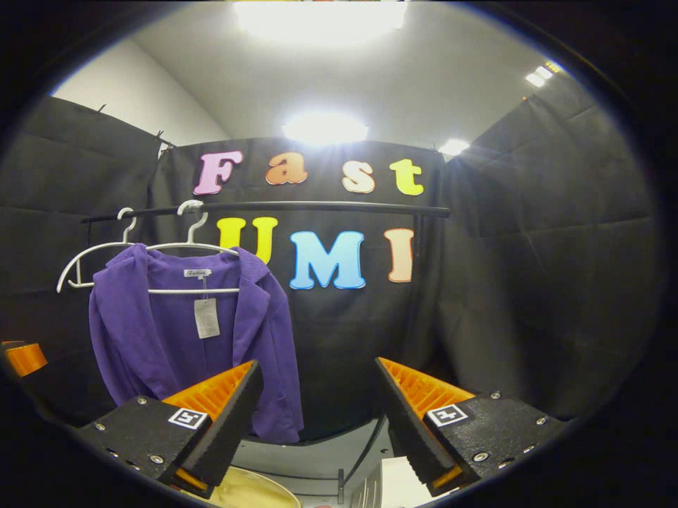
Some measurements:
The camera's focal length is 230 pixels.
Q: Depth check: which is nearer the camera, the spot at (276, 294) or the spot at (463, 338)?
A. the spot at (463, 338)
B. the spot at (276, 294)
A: B
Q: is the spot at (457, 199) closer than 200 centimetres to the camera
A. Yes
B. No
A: A
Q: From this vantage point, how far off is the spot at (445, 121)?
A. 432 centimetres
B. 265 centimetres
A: B
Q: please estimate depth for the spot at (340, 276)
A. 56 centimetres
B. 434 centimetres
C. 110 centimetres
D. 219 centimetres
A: C
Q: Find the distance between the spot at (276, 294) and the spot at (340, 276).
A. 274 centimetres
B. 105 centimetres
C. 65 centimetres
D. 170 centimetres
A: C
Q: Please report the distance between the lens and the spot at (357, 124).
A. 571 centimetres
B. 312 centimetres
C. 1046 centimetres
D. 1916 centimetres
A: B
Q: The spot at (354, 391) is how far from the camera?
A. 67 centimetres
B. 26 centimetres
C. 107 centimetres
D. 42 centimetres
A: C
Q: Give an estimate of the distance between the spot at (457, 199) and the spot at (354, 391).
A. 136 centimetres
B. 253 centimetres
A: A
